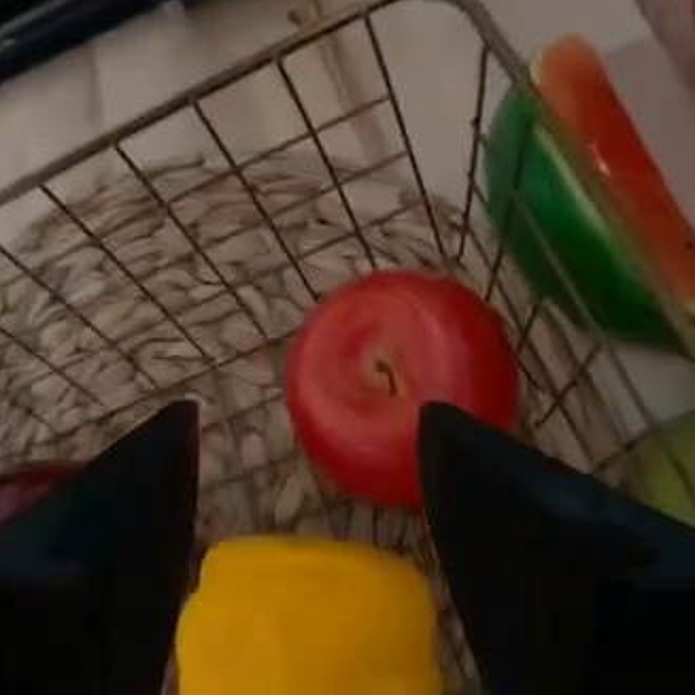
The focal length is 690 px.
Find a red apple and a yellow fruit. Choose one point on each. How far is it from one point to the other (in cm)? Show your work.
Red apple: pixel (398, 381), depth ~ 21.6 cm
Yellow fruit: pixel (304, 615), depth ~ 20.7 cm
Gap across the image ~ 7.6 cm
Depth gap = 21.6 - 20.7 = 0.9 cm
Distance = sqrt(gap across the image**2 + depth gap**2) = sqrt(7.6**2 + 0.9**2) = 7.7 cm
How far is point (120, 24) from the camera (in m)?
0.44
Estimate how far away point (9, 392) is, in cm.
35.8
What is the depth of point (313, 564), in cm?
21.5
